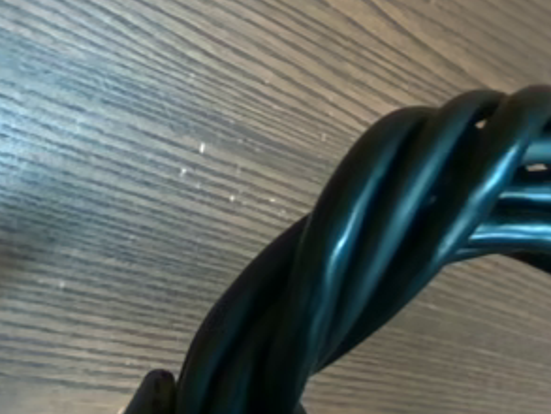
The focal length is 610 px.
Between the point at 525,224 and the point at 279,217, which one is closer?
the point at 525,224

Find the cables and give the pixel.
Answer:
(474, 209)

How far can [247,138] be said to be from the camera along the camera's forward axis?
0.21 m

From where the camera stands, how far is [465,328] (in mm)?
282

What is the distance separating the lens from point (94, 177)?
0.17 m

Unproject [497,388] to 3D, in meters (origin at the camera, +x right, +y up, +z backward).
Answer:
(0.103, -0.085, -0.296)

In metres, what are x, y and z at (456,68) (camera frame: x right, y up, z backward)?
(0.081, 0.063, -0.283)

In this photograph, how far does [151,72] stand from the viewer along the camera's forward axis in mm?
187

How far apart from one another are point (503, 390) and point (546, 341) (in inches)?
1.70

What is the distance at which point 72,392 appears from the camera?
0.17 meters

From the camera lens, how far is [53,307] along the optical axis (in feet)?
0.55

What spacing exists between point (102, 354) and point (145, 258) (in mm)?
31

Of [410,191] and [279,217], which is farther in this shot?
[279,217]

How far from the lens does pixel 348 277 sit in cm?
6.7

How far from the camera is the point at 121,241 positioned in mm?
179

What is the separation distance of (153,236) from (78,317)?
33 millimetres

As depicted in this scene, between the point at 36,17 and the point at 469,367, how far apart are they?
23.0 cm
